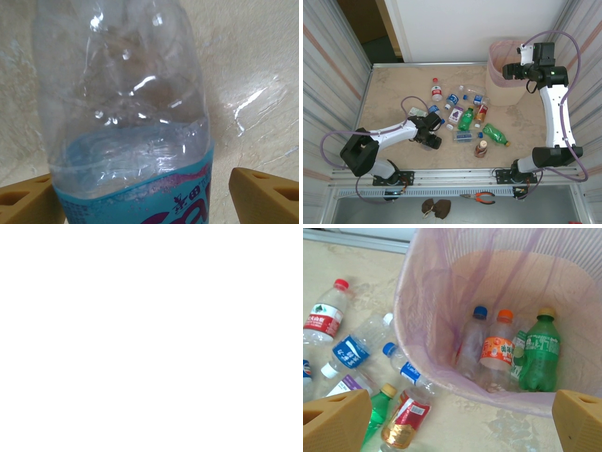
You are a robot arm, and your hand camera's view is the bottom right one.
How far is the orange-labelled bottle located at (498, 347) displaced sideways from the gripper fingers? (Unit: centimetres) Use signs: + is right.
+6.5
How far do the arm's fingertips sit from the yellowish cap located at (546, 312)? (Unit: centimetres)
34.9
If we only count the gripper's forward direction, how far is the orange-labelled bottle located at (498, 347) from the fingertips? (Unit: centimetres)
23.9
